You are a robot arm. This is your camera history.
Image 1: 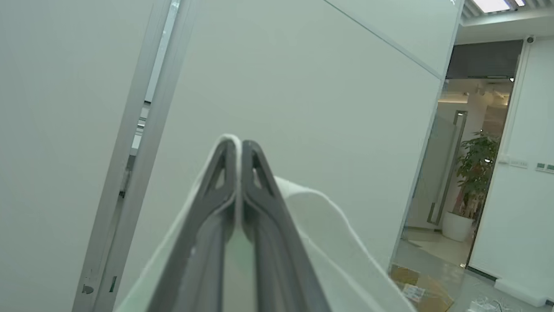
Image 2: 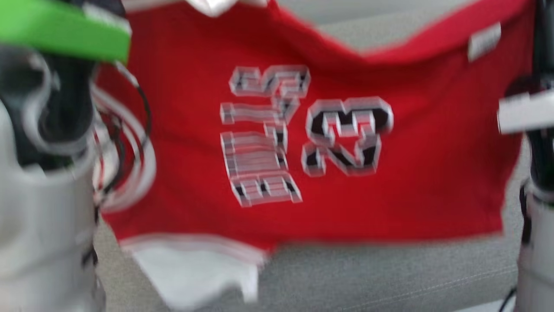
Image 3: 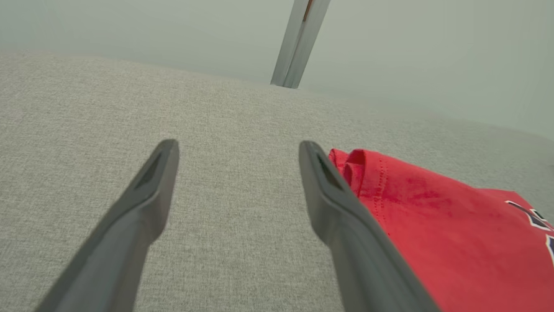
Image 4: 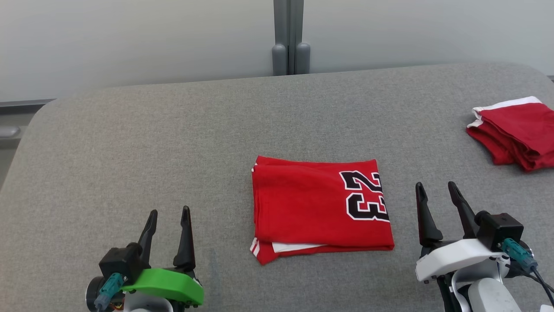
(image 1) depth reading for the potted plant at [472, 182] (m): 4.3
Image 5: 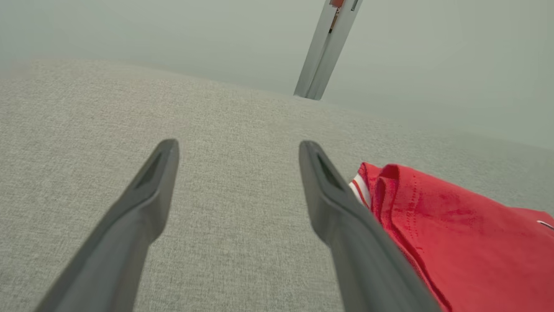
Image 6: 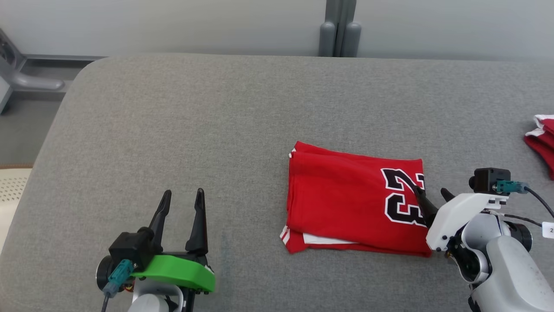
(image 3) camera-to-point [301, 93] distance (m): 0.5
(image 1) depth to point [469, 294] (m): 2.9
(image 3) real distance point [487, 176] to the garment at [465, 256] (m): 0.2
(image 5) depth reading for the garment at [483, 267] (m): 0.2
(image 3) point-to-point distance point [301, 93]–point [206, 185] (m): 0.3
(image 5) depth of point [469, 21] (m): 0.7
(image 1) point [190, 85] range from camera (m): 0.6
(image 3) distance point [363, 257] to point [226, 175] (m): 0.2
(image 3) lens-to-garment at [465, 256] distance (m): 0.2
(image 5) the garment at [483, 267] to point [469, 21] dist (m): 0.7
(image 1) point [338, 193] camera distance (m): 0.9
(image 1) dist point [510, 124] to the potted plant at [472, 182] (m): 1.2
